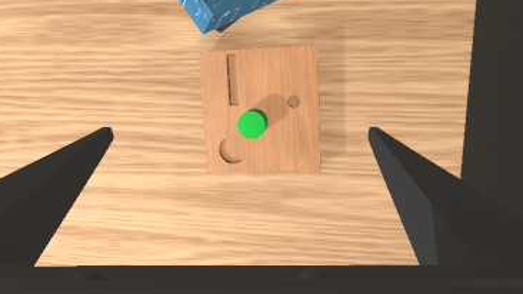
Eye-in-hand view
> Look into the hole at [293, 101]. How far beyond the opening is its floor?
13 mm
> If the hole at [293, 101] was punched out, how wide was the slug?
17 mm
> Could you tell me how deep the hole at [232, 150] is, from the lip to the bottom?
9 mm
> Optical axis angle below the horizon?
75°
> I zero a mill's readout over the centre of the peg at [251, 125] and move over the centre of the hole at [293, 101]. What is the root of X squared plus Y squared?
58 mm
